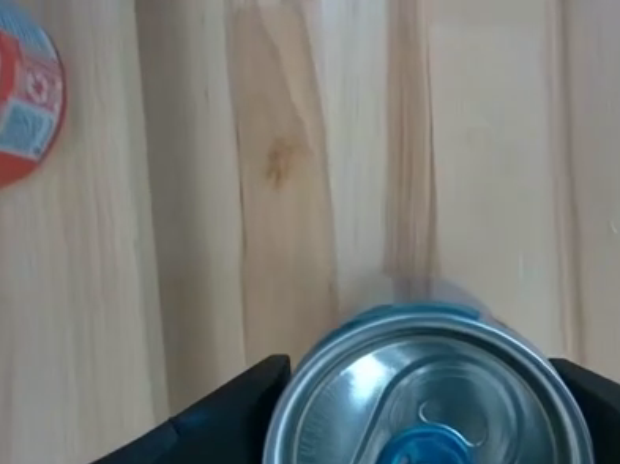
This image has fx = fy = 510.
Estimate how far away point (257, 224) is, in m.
0.223
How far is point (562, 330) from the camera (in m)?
0.211
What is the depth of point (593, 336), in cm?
20.9
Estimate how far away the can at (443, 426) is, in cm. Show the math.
Actual size ≈ 5.0 cm
Edges: (270, 426), (586, 426)
Size in pixels = 586 - 270 = 316 px
Depth = focal length * actual size / size in pixels = 510 * 5.0 / 316 = 8.1 cm
